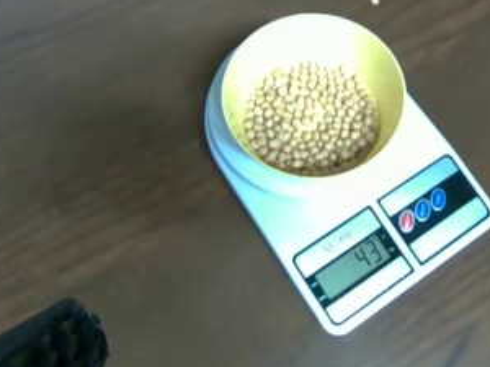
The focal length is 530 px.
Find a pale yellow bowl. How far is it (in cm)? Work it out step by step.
Pixel: (324, 39)
Edge pixels: (226, 74), (399, 117)
Size in pixels = √((399 - 226)² + (117 - 74)²) = 178 px
Physical size ≈ 11.8 cm
Distance = focal length · physical size / size in pixels = 530 · 11.8 / 178 = 35.1 cm
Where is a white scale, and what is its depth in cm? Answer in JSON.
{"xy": [365, 240], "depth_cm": 37.5}
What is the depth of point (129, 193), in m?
0.399
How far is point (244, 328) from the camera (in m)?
0.366
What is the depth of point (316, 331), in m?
0.367
